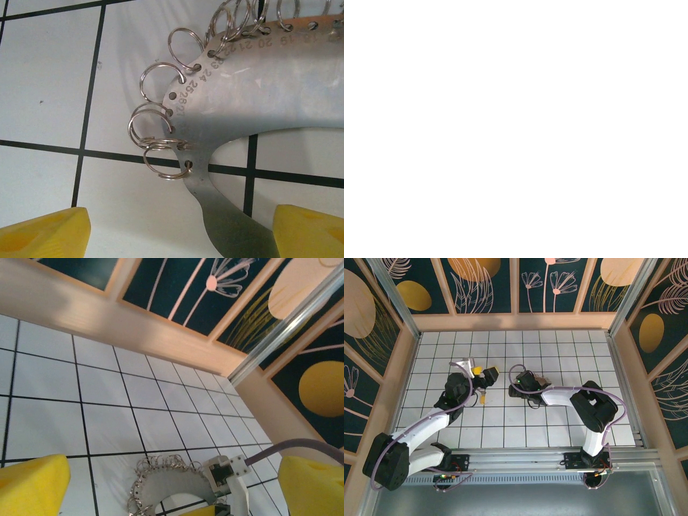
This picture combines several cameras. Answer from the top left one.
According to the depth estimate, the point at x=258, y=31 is 109 mm from the camera.
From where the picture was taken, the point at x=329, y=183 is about 92 mm away.
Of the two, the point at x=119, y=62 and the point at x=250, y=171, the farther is the point at x=119, y=62.
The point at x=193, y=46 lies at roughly 124 mm from the camera.
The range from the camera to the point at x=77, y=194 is 137 mm.
